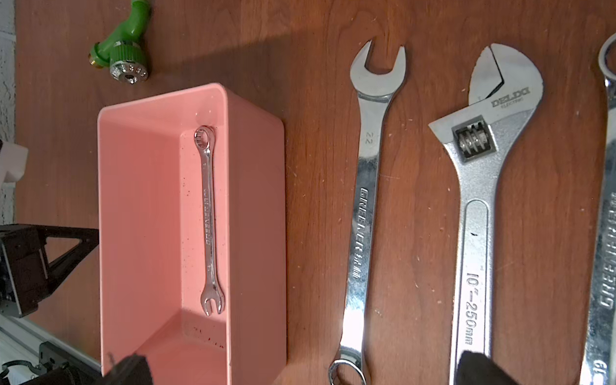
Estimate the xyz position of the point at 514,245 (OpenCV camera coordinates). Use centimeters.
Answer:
(13.0, 3.1, 20.6)

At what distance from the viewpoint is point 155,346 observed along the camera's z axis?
329 millimetres

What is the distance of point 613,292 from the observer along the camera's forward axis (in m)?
0.177

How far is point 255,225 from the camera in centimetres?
24.6

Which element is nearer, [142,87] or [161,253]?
[161,253]

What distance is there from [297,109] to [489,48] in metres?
0.148

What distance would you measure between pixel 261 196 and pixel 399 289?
123 millimetres

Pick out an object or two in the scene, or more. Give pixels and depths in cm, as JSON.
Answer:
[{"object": "adjustable wrench", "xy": [474, 223], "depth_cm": 20.8}]

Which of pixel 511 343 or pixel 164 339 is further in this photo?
pixel 164 339

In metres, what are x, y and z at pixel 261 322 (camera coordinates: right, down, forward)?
(-0.036, 0.093, 0.255)

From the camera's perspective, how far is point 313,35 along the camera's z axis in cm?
27.5

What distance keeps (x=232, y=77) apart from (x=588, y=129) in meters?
0.279

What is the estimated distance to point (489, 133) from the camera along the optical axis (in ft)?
0.656

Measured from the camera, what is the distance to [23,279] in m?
0.289

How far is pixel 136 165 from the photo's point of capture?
0.317 meters

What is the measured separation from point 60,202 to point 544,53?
23.76 inches

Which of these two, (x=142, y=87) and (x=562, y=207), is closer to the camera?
(x=562, y=207)

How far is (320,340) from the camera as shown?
27.8cm
